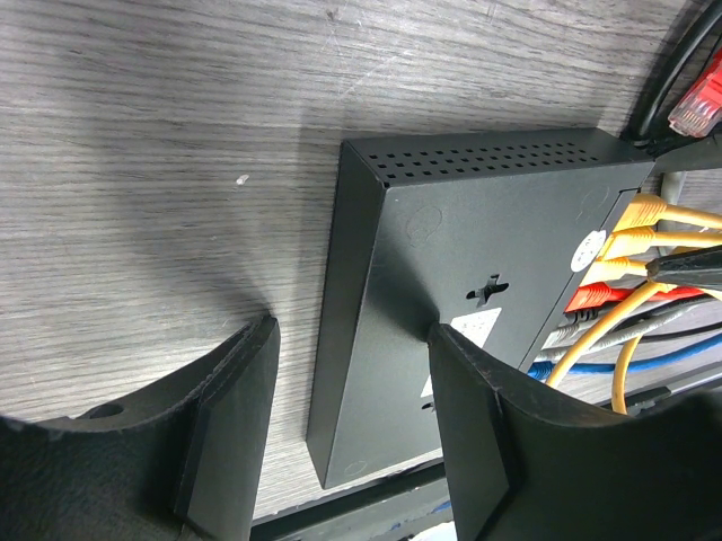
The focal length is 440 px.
(1) checking depth order, the spot at (498, 424) or the spot at (104, 219) nearer the camera?
Solution: The spot at (498, 424)
(2) the depth at the spot at (59, 129)?
Solution: 0.088m
(3) what is distance of the spot at (160, 453) to the camera
Solution: 0.060m
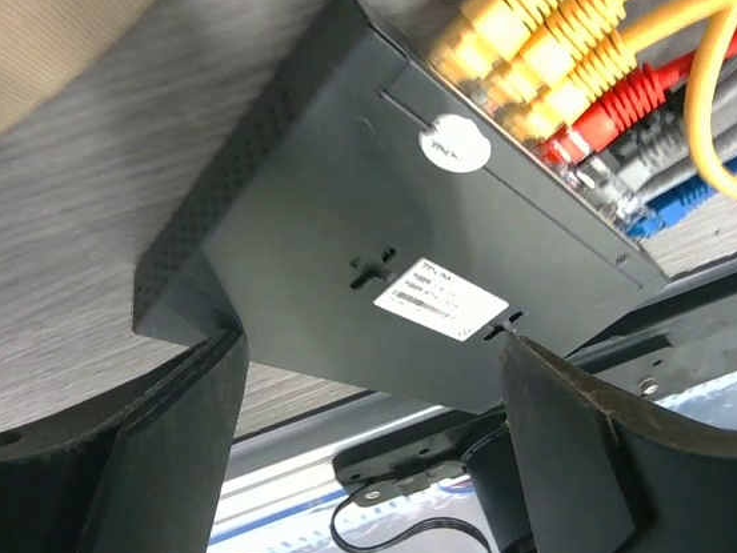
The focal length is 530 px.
(4) checking depth order, the spot at (156, 179) or the spot at (692, 269) nearer the camera?
Solution: The spot at (156, 179)
(5) the depth at the spot at (164, 308)?
Solution: 0.140m
(6) what is distance of the spot at (57, 176) to the camera
Solution: 0.129m
